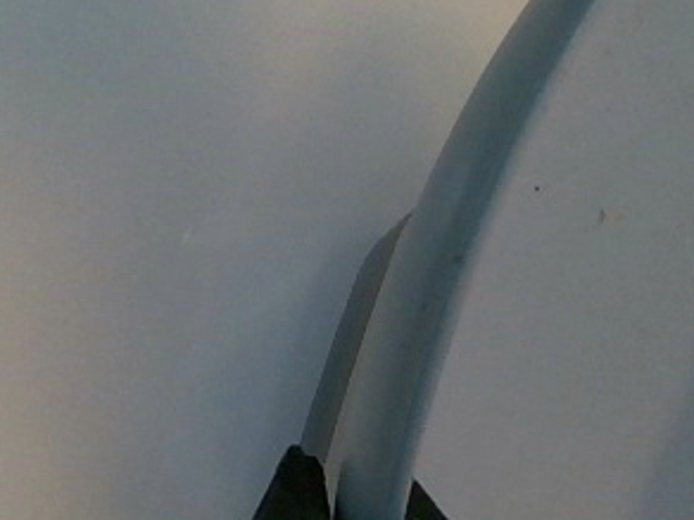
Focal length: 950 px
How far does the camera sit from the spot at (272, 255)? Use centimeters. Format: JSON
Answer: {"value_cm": 44.6}
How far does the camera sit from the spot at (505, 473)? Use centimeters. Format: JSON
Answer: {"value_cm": 12.4}
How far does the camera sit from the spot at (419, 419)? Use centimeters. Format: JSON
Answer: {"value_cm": 8.3}
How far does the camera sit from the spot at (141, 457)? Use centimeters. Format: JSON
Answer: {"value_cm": 39.9}
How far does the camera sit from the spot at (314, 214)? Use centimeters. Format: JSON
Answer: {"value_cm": 46.4}
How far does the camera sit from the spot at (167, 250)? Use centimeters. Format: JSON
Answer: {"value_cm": 41.1}
